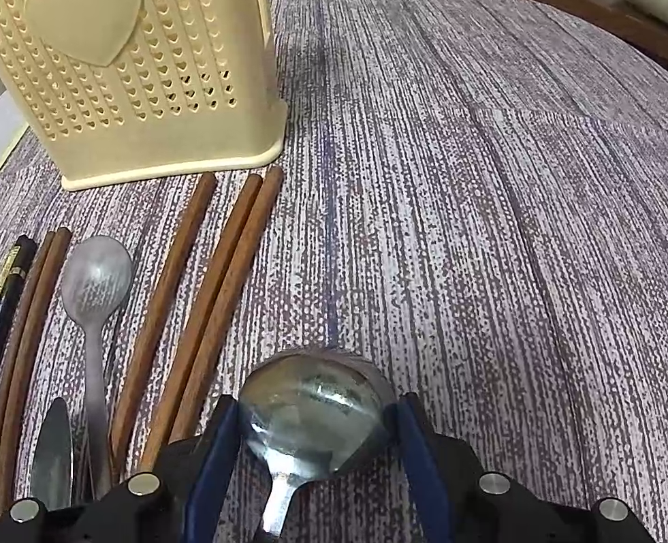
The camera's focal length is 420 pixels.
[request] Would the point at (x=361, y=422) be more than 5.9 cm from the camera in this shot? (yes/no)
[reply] Yes.
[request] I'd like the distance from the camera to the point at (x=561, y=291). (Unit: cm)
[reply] About 14.7 cm.
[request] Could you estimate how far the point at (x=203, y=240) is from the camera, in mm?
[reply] About 171 mm.
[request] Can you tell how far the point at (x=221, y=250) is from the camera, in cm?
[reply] About 16.0 cm.
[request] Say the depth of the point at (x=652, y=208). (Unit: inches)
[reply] About 6.8 in.
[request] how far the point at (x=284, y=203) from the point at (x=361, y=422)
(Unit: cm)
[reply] About 10.6 cm.
